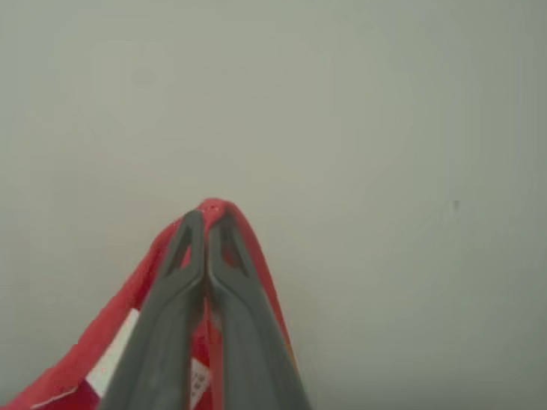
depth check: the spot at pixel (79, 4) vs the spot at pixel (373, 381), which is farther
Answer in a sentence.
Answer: Comparing how far the spot at pixel (79, 4) and the spot at pixel (373, 381) are from the camera, the farther is the spot at pixel (373, 381).
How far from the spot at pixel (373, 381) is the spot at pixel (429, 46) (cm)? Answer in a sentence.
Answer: The estimated distance from the spot at pixel (373, 381) to the spot at pixel (429, 46) is 43.2 centimeters.
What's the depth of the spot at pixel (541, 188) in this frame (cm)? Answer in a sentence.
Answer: From where the picture was taken, the spot at pixel (541, 188) is about 44.3 centimeters away.
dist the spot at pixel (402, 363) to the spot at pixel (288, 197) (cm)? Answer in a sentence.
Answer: As the crow flies, the spot at pixel (402, 363) to the spot at pixel (288, 197) is 28.5 centimeters.
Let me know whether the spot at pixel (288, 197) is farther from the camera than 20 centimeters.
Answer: yes
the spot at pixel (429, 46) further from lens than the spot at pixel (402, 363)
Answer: no
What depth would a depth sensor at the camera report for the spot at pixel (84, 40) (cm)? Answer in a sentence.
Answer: Along the camera's viewing axis, the spot at pixel (84, 40) is 38.6 centimeters out.
